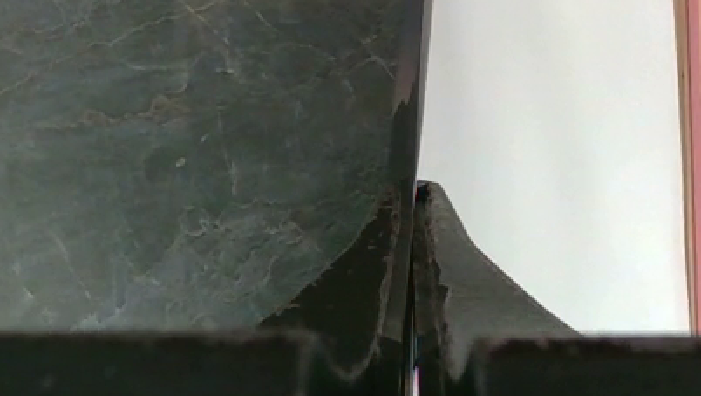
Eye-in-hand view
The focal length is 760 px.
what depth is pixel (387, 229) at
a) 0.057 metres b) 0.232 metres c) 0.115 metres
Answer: c) 0.115 metres
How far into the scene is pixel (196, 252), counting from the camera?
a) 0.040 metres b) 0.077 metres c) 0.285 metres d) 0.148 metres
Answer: c) 0.285 metres
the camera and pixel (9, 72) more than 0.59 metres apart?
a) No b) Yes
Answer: a) No
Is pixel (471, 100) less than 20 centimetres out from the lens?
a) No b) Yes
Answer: a) No
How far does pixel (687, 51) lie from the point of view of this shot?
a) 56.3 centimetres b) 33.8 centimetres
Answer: b) 33.8 centimetres
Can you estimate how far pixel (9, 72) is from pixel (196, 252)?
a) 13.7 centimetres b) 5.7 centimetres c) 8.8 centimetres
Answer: c) 8.8 centimetres
